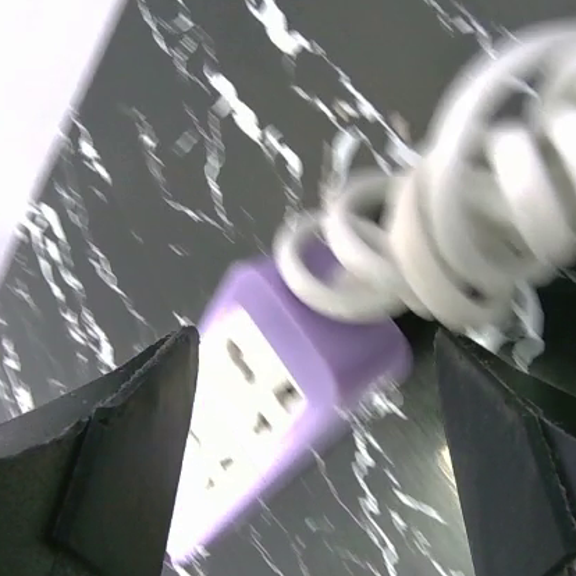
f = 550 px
How far left or right of the fingertips is the plug at (283, 369) (millimetres)? Positive means right.
-9
